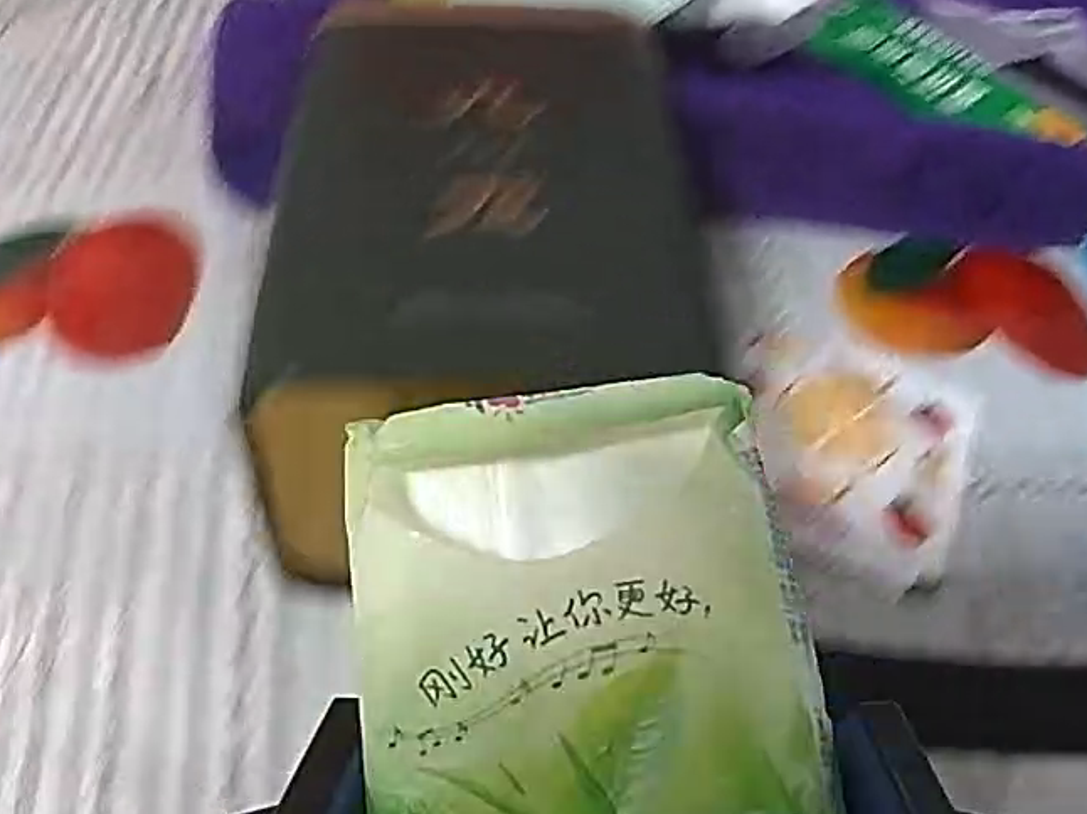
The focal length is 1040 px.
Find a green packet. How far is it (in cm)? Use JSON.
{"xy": [598, 754], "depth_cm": 10.1}
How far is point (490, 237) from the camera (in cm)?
17.0
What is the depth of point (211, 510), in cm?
20.2
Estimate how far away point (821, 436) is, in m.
0.233
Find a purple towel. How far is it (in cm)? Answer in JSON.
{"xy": [795, 140], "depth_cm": 26.1}
